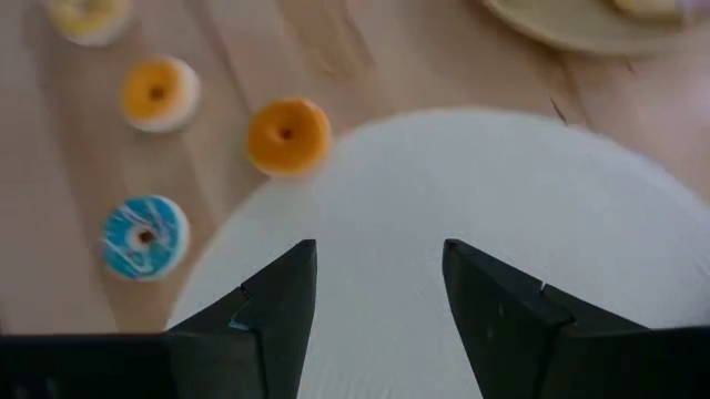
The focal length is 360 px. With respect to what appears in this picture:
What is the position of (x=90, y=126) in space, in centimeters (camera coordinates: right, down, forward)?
(-17.1, -4.6, 23.4)

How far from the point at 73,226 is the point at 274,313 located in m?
0.22

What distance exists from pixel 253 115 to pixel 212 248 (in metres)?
0.09

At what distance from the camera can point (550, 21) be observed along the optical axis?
22.5cm

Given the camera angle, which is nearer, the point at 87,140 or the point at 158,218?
the point at 158,218

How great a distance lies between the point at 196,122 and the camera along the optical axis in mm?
231

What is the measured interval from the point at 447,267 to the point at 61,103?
0.889 feet

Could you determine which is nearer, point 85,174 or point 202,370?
point 202,370

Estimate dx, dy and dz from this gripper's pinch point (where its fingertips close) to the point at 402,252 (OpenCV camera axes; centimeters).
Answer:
(1.8, 1.3, 10.1)

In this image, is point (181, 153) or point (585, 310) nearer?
point (585, 310)

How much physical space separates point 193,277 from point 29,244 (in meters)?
0.11

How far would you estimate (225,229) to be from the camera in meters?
0.22

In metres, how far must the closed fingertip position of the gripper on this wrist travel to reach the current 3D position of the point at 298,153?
0.11

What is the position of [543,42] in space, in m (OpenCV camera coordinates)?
(0.123, -0.100, 0.231)

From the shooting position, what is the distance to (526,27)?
216 mm

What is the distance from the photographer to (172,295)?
0.21 m

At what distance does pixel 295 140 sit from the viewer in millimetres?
207

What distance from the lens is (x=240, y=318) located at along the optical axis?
61mm

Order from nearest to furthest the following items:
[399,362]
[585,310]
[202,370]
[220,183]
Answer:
[202,370] → [585,310] → [399,362] → [220,183]

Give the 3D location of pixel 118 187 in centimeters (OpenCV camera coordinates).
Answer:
(-14.7, -0.6, 22.5)

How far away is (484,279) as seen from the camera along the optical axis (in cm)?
8.1

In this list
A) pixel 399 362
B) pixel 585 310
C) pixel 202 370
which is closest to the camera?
pixel 202 370

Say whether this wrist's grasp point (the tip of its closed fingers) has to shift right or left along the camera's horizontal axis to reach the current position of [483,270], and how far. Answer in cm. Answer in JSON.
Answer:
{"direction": "right", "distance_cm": 1.9}

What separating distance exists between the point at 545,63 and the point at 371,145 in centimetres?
12.4

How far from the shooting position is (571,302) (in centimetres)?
6.8

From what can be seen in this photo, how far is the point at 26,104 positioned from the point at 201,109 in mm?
120

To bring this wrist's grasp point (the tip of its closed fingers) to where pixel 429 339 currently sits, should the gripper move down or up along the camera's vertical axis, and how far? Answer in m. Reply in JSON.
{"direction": "down", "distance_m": 0.061}
